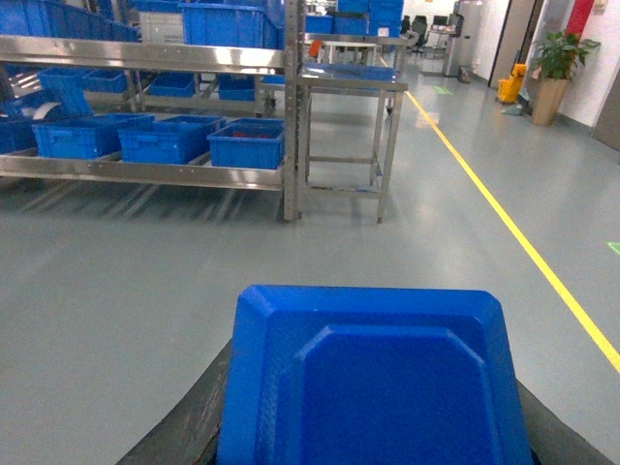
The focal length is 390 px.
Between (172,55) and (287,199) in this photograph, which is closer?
(172,55)

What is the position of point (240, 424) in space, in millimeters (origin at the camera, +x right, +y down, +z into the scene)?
(-12, 29, 61)

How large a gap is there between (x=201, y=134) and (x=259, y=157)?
52.2 centimetres

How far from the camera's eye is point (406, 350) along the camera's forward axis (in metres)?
0.064

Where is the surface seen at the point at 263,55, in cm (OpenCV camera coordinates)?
(-23.9, -80.5, 167.9)

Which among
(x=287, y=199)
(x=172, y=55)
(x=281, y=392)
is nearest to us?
(x=281, y=392)

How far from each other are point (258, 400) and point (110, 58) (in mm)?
2039

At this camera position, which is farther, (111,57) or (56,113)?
(56,113)

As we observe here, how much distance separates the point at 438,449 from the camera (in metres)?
0.062

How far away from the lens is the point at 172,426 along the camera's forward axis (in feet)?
0.204

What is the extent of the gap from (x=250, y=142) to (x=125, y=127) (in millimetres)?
925

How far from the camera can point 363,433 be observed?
6.3cm

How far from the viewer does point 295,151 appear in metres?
2.250

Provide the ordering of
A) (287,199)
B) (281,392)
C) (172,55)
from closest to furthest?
(281,392), (172,55), (287,199)

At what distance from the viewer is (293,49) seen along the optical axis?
178.5cm

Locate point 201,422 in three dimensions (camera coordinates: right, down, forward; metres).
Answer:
(-0.019, 0.029, 0.063)

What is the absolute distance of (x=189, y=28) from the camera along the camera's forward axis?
165.1 cm

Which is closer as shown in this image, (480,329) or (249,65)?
(480,329)

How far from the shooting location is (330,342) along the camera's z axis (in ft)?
0.207

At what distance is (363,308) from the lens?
0.216 feet

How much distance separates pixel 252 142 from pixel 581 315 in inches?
66.54
